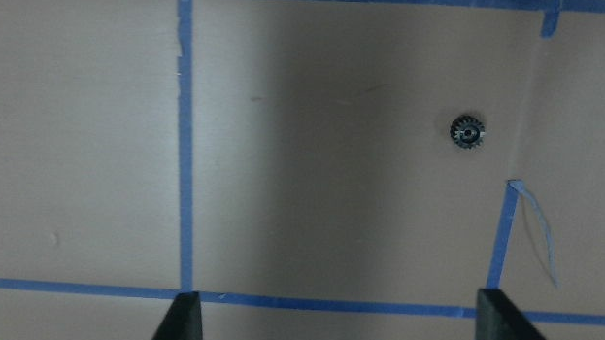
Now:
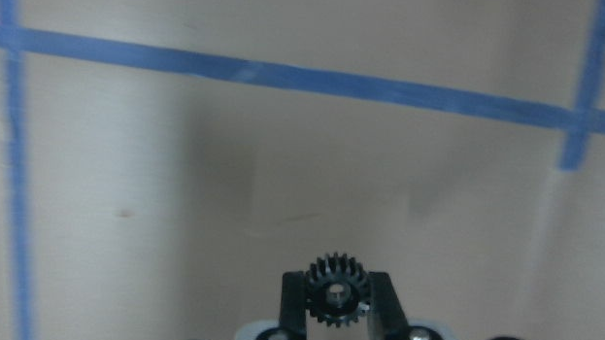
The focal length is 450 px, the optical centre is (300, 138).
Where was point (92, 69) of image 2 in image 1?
[237, 2]
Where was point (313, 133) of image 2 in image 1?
[383, 30]
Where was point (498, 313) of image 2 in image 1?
[509, 138]
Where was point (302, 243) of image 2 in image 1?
[379, 105]
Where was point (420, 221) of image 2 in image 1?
[456, 82]
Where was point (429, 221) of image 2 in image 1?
[461, 82]
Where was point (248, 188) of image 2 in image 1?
[342, 72]
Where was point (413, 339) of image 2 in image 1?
on the gripper
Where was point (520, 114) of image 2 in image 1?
[516, 3]
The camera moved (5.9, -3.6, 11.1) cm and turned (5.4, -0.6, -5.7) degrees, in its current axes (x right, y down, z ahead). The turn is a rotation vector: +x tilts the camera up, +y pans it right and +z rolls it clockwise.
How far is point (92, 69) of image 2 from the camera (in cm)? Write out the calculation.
Same point in image 1: (237, 2)
Lens distortion: small
Corrected for the turn = (237, 2) rotated by (-5.4, 0.6, 5.7) degrees = (255, 42)
Shift in x = 255 - 92 = 163 px
Pixels from centre = 255 - 300 = -45 px
Depth = (focal length · move right - pixels from centre · move ahead) / shift = (450 · 5.9 - (-45) · 11.1) / 163 = (2655 - (-499.5)) / 163 = 3154.5 / 163 = 19.4 cm
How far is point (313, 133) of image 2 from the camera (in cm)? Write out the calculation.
Same point in image 1: (383, 30)
Lens distortion: small
Corrected for the turn = (383, 30) rotated by (-5.4, 0.6, 5.7) degrees = (395, 83)
Shift in x = 395 - 313 = 82 px
Pixels from centre = 395 - 300 = 95 px
Depth = (focal length · move right - pixels from centre · move ahead) / shift = (450 · 5.9 - 95 · 11.1) / 82 = (2655 - 1054.5) / 82 = 1600.5 / 82 = 19.5 cm
